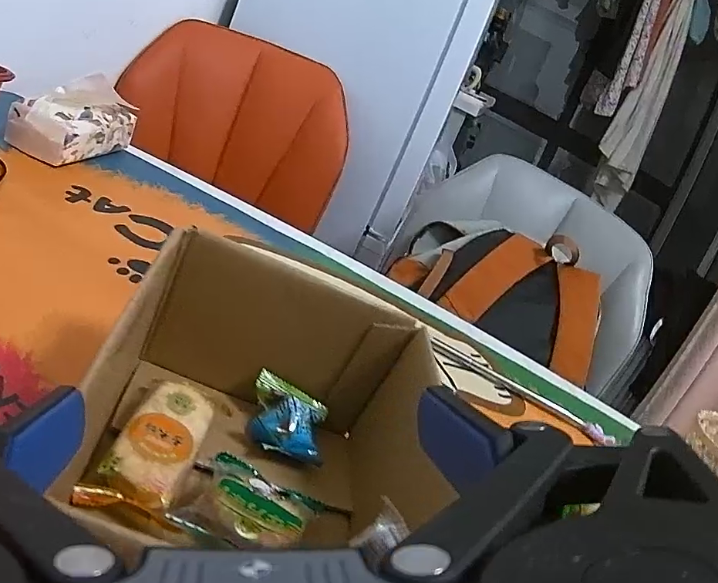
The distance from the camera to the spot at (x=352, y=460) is thirteen inches.
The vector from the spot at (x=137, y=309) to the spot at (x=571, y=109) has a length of one hundred twenty-nine inches.
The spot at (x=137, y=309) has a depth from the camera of nine inches.
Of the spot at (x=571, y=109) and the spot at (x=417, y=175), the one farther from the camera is the spot at (x=571, y=109).
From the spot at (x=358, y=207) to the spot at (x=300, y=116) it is ten inches.
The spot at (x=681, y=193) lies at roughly one hundred thirteen inches from the camera.
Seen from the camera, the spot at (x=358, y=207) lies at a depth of forty-nine inches.
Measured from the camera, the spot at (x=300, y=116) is forty-three inches away.
